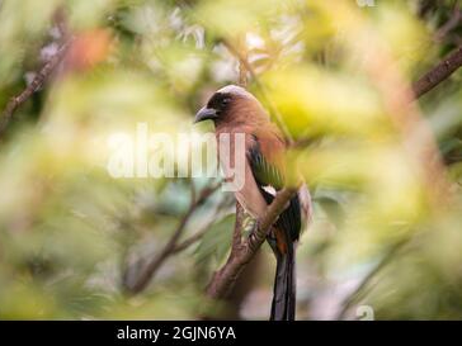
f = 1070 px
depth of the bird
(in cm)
111.0 cm

